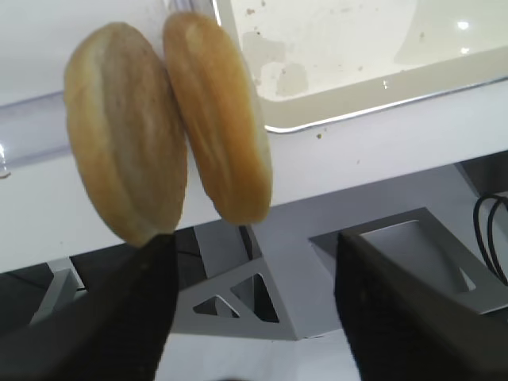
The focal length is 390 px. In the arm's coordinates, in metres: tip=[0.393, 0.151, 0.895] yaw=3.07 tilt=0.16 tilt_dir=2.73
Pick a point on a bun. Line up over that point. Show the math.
Bun: at (124, 122)
Spot straight below the gripper: (244, 210)
Offset right in the image ≈ -0.042 m
Offset up in the image ≈ 0.034 m
Image right, in the arm's axes = (cos(yaw), sin(yaw)) = (cos(3.07), sin(3.07)) = (-0.997, 0.072)
Image up, in the arm's axes = (-sin(yaw), cos(yaw)) = (-0.072, -0.997)
Move = offset right × image right + offset up × image up = -0.042 × (-0.997, 0.072) + 0.034 × (-0.072, -0.997) = (0.039, -0.037) m
New position = tip + move = (0.393, 0.151) + (0.039, -0.037) = (0.432, 0.114) m
Length of the move = √(0.039² + (-0.037)²) = 0.054 m
Lined up already (within 0.02 m)? 0.054 ≥ 0.02, so no
